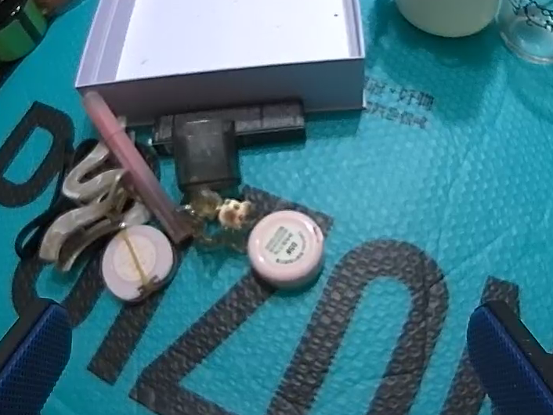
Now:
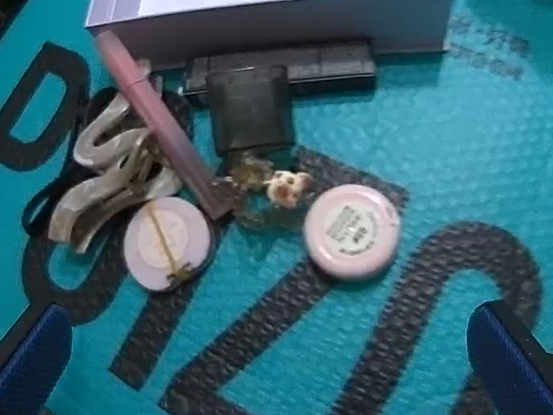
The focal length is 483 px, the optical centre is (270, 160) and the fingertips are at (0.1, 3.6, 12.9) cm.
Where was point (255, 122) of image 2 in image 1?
[209, 164]
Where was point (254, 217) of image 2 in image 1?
[209, 238]
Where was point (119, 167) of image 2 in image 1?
[100, 201]
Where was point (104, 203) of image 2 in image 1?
[86, 230]
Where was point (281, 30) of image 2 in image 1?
[231, 93]
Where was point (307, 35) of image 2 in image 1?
[251, 97]
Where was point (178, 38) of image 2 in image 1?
[149, 99]
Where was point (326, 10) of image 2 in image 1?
[266, 76]
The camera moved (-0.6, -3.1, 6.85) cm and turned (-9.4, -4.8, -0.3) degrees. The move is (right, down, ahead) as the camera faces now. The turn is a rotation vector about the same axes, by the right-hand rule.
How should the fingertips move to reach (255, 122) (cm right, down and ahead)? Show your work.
Match in image 1: (209, 164)
Lens distortion: small
With the camera's turn undone = (209, 164) rotated by (9.4, 4.8, 0.3) degrees = (250, 84)
Parallax in y = 84 - 122 = -38 px
Pixels from centre = 84 - 160 = -76 px
Depth = (focal length · move down - pixels from centre · move ahead) / parallax = (483 · (-3.1) - (-76) · 6.85) / (-38) = (-1497.3 - (-520.6)) / (-38) = -976.7 / (-38) = 25.7 cm
Right of the camera = (x - centre x) · depth / focal length = (255 - 270) · 25.7 / 483 = -0.8 cm
Down from the camera = (y - centre y) · depth / focal length = (122 - 160) · 25.7 / 483 = -2.0 cm
From the fingertips = (right, down, depth) - fingertips = (-0.8, -2.0, 25.7) - (0.1, 3.6, 12.9) = (-0.9, -5.6, 12.8) cm
Between the fingers? no
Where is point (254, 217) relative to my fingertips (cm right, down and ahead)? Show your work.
Match in image 1: (209, 238)
Lens distortion: small
With the camera's turn undone = (209, 238) rotated by (9.4, 4.8, 0.3) degrees = (250, 158)
Parallax in y = 158 - 217 = -59 px
Pixels from centre = 158 - 160 = -2 px
Depth = (focal length · move down - pixels from centre · move ahead) / parallax = (483 · (-3.1) - (-2) · 6.85) / (-59) = (-1497.3 - (-13.7)) / (-59) = -1483.6 / (-59) = 25.1 cm
Right of the camera = (x - centre x) · depth / focal length = (254 - 270) · 25.1 / 483 = -0.8 cm
Down from the camera = (y - centre y) · depth / focal length = (217 - 160) · 25.1 / 483 = 3.0 cm
From the fingertips = (right, down, depth) - fingertips = (-0.8, 3.0, 25.1) - (0.1, 3.6, 12.9) = (-0.9, -0.6, 12.2) cm
Between the fingers? no
